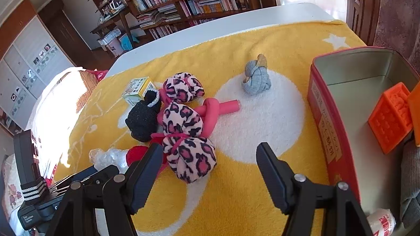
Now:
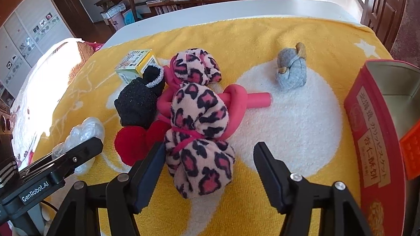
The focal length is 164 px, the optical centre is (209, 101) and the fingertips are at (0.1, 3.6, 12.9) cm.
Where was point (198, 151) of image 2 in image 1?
[189, 144]
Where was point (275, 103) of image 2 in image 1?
[245, 106]
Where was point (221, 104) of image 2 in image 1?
[195, 113]
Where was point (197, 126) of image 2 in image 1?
[184, 130]
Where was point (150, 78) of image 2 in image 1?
[150, 100]
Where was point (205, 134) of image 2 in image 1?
[190, 134]
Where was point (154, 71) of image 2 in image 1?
[152, 94]
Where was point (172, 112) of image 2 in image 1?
[164, 124]
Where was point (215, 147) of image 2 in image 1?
[199, 140]
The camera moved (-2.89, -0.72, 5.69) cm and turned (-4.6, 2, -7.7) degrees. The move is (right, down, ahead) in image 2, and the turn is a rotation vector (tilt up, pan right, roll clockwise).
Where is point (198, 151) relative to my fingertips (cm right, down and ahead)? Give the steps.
In image 1: (189, 144)
Lens distortion: small
Without the rotation = (189, 144) rotated by (4.6, -2, 7.7) degrees = (179, 127)
Shift in y = 127 - 151 = -24 px
Pixels from centre = 127 - 101 = 26 px
Depth = (focal length * move down - pixels from centre * move ahead) / shift = (164 * (-0.72) - 26 * 5.69) / (-24) = (-118.08 - 147.94) / (-24) = -266.02 / (-24) = 11.1 cm
Right of the camera = (x - centre x) * depth / focal length = (198 - 209) * 11.1 / 164 = -0.7 cm
Down from the camera = (y - centre y) * depth / focal length = (151 - 101) * 11.1 / 164 = 3.4 cm
Offset = (right, down, depth) - fingertips = (-0.7, 3.4, 11.1) - (0.1, 3.6, 12.9) = (-0.8, -0.2, -1.8) cm
Between the fingers? yes
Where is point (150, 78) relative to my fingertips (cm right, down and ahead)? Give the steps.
In image 1: (150, 100)
Lens distortion: small
Without the rotation = (150, 100) rotated by (4.6, -2, 7.7) degrees = (145, 78)
Shift in x = 145 - 150 = -5 px, too small to triangulate
Depth ≈ 17.7 cm
Right of the camera ≈ -6.7 cm
Down from the camera ≈ -2.7 cm
Offset = (right, down, depth) - fingertips = (-6.7, -2.7, 17.7) - (0.1, 3.6, 12.9) = (-6.8, -6.3, 4.8) cm
Between the fingers? no
